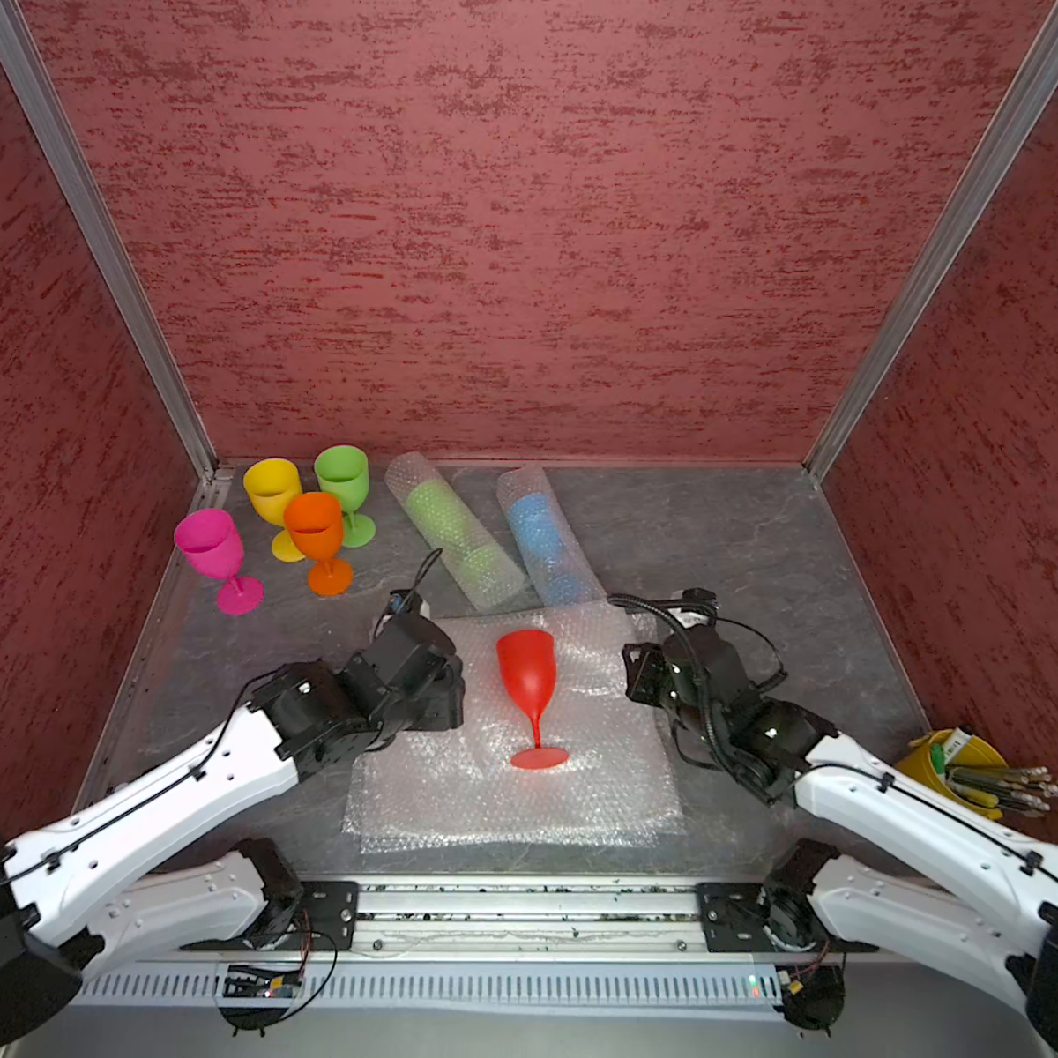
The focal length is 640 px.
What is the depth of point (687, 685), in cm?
63.1
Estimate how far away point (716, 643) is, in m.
0.624
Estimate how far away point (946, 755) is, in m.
0.780
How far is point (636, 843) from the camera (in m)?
0.809
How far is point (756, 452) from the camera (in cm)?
125.2
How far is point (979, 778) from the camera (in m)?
0.767
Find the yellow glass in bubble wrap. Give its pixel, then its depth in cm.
(270, 484), 101.4 cm
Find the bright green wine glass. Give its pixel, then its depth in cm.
(342, 469), 103.9 cm
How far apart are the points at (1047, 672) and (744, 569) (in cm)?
41.1
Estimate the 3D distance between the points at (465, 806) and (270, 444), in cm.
77.4
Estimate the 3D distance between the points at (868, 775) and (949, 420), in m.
0.643
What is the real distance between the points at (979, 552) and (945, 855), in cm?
56.3
